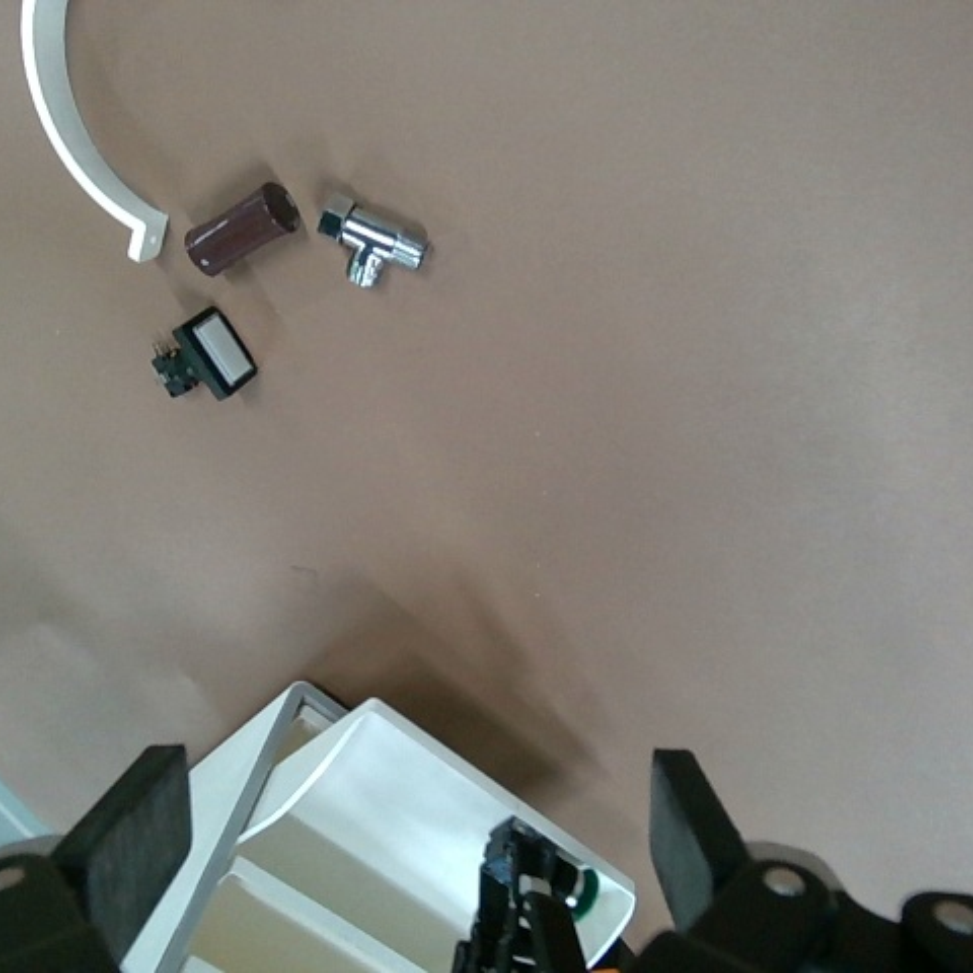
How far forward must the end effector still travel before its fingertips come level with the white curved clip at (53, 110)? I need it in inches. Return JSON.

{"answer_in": 11.2}

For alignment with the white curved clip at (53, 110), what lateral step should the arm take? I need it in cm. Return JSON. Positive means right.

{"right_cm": -21.7}

